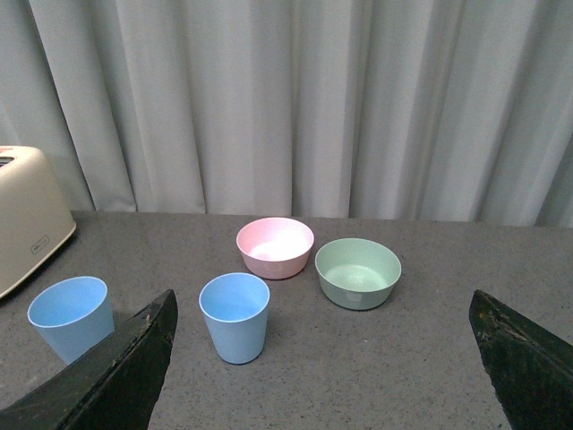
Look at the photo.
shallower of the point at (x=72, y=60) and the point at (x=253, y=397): the point at (x=253, y=397)
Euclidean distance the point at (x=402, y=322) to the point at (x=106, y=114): 57.6 cm
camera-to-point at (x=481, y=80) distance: 57.8 cm
